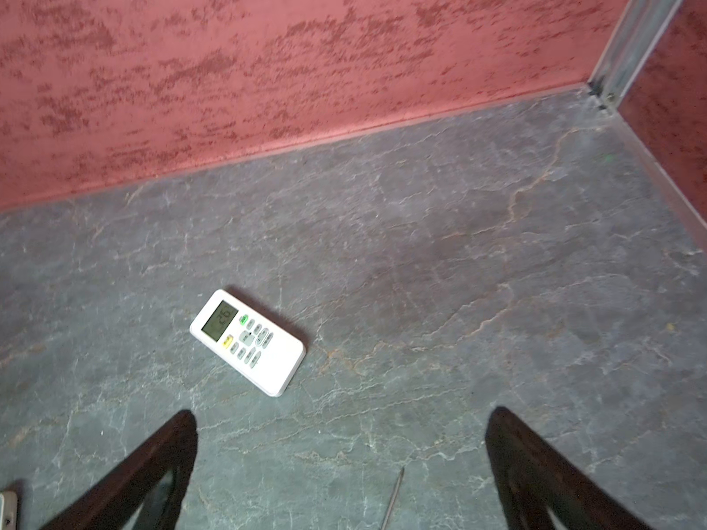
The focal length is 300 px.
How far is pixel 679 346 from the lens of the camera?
0.262 metres

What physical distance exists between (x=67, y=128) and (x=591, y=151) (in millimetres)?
718

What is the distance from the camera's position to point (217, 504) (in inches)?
10.28

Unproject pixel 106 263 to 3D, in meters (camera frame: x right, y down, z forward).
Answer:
(-0.359, -0.003, 0.413)

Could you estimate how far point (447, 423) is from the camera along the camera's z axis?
26.3cm

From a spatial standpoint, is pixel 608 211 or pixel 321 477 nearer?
pixel 321 477

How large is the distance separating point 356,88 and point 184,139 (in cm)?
28.1

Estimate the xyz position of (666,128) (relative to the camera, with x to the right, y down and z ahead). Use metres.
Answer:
(0.379, -0.156, 0.380)

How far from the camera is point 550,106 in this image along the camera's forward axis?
40.6cm

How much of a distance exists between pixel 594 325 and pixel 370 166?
0.961 feet

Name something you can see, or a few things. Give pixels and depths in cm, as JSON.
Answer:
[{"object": "white remote", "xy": [246, 341], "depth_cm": 30.9}]

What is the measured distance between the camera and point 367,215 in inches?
14.80

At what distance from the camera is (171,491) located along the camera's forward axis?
0.082 metres

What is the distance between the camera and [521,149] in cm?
38.0

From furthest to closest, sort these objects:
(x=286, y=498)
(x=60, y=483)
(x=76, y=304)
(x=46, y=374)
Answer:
1. (x=76, y=304)
2. (x=46, y=374)
3. (x=60, y=483)
4. (x=286, y=498)

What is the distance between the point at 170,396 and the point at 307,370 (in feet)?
0.503

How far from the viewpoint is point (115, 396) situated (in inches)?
12.63
